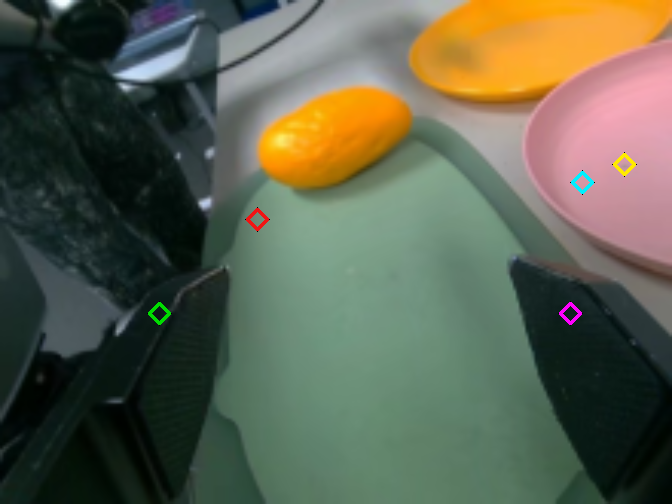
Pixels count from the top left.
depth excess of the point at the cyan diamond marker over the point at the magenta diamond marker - 15.3 centimeters.
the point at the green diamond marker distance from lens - 6.9 centimeters.
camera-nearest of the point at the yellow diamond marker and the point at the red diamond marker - The point at the yellow diamond marker.
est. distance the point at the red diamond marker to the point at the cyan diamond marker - 21.1 centimeters.
